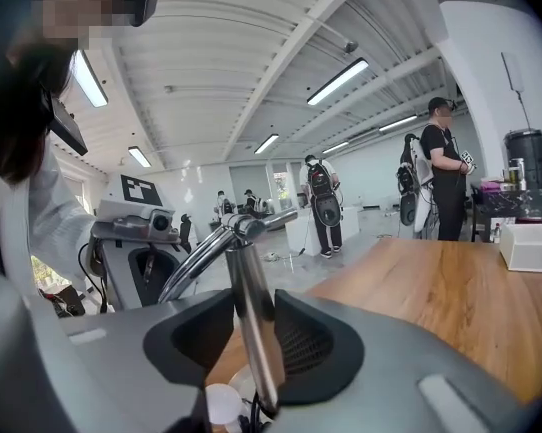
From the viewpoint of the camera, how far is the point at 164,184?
427.0 centimetres

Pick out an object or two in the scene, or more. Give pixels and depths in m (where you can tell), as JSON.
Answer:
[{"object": "thicker chrome post", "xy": [251, 314], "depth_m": 0.098}, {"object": "top joint", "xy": [241, 226]}]

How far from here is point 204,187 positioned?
15.887 ft

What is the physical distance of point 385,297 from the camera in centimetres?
29.1

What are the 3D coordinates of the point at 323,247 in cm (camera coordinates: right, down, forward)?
(89.0, 52.1, 247.4)

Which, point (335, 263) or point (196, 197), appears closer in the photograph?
point (335, 263)

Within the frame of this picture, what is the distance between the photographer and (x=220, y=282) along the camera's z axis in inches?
92.01

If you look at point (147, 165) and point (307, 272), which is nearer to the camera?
point (307, 272)

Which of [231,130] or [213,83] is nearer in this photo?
[213,83]

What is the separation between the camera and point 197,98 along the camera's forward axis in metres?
1.975

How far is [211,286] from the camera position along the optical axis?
223.6cm

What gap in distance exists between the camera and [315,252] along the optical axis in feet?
8.528

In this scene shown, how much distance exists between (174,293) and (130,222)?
0.090 meters

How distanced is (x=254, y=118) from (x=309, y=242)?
2940 millimetres

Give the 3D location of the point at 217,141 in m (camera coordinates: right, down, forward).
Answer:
(-1.446, -2.079, 3.745)

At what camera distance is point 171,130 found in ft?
8.463

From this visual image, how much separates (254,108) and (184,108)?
4.176ft

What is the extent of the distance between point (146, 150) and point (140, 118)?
4.877 ft
